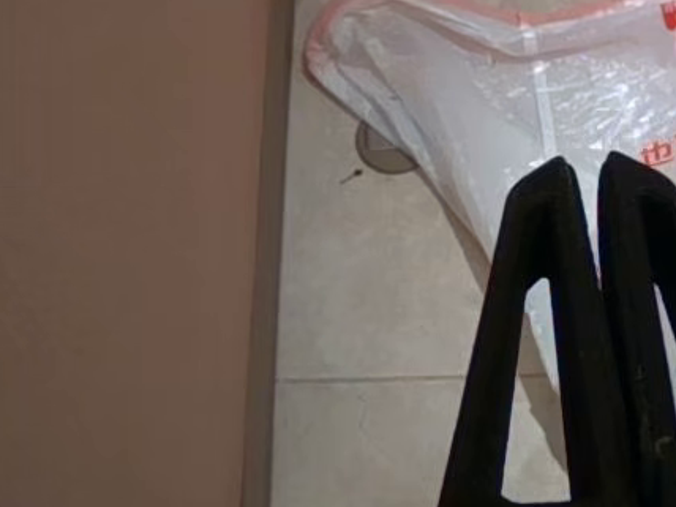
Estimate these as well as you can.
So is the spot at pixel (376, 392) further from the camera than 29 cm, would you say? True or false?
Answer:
true
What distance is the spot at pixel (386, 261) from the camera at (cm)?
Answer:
around 72.9 cm
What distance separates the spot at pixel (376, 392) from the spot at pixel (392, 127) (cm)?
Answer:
around 19.4 cm
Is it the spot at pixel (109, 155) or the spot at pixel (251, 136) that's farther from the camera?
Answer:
the spot at pixel (251, 136)
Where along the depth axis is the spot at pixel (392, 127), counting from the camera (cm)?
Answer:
around 75.0 cm
